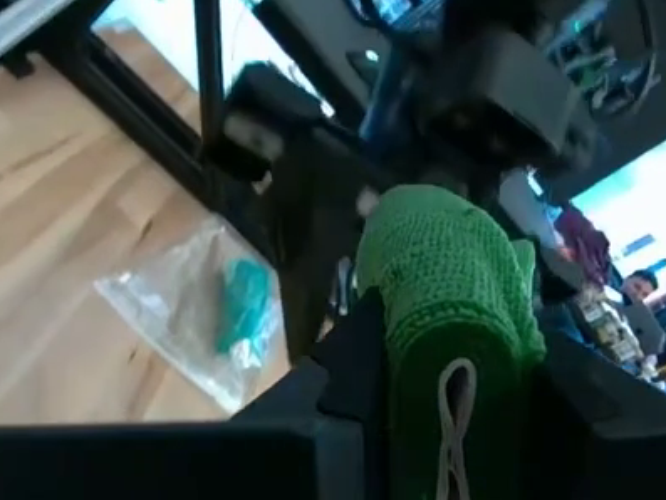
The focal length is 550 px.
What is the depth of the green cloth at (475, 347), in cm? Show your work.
Physical span ≈ 2.3 cm
Edge pixels: (388, 358), (543, 340)
Span in the image = √((543 - 388)² + (358 - 340)²) = 156 px
Distance = focal length · physical span / span in the image = 550 · 2.3 / 156 = 8.1 cm
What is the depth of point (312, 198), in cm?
20.6
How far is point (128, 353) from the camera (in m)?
0.426
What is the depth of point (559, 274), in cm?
25.4
